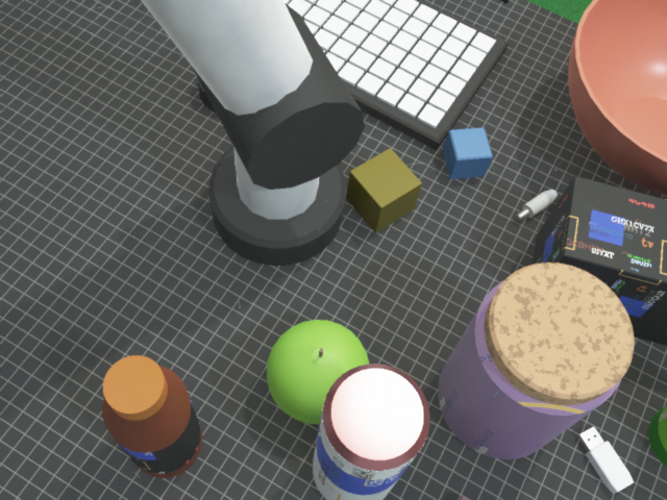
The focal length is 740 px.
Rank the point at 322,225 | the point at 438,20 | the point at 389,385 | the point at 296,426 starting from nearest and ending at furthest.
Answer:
the point at 389,385 < the point at 296,426 < the point at 322,225 < the point at 438,20

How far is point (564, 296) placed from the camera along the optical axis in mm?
397

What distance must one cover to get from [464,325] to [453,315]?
0.41 inches

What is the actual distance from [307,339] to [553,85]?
340 millimetres

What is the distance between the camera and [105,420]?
395 millimetres

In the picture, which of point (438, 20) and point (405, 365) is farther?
point (438, 20)

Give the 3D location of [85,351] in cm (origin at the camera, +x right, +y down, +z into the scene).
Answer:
(-16.8, 6.9, 50.3)

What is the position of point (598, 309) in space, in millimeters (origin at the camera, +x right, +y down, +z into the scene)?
(141, 32, 395)

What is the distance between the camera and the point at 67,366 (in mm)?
498

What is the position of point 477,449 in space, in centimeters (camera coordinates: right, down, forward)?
(9.3, 12.9, 47.8)

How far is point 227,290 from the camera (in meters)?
0.53

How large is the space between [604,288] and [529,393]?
0.07 m

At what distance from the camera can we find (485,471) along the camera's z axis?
483 millimetres

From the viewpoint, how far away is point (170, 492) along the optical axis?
0.47 meters

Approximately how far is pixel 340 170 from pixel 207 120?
0.420 ft

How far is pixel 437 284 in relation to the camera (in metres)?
0.54

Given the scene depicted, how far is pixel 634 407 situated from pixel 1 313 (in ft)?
1.45

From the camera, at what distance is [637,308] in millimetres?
498

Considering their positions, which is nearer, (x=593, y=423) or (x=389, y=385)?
(x=389, y=385)

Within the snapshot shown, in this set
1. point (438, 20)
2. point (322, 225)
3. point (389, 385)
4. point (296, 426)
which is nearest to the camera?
point (389, 385)

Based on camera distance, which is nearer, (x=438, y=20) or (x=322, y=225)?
(x=322, y=225)

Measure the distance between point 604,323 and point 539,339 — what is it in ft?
0.12

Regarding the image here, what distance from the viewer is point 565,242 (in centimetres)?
47.2
